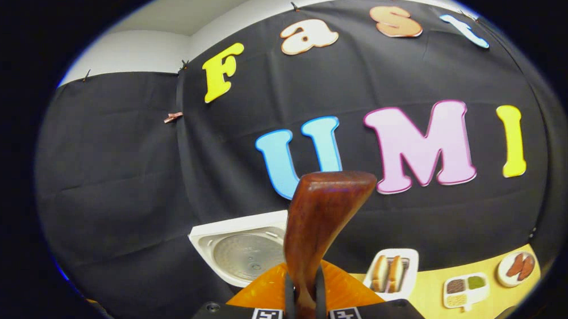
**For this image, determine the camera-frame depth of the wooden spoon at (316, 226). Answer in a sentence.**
In camera coordinates, the wooden spoon at (316, 226) has a depth of 72 mm.

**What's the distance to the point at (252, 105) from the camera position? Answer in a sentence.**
The distance between the lens and the point at (252, 105) is 708 mm.

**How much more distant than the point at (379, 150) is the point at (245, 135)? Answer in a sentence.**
How much farther the point at (245, 135) is than the point at (379, 150) from the camera: 174 mm.

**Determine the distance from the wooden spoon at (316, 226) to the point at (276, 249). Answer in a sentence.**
Between the wooden spoon at (316, 226) and the point at (276, 249), the distance is 310 mm.

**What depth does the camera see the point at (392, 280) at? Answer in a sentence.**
The depth of the point at (392, 280) is 261 mm.

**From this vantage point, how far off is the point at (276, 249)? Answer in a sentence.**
The point at (276, 249) sits 327 mm from the camera.

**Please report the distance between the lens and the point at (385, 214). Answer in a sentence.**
The estimated depth of the point at (385, 214) from the camera is 543 mm.

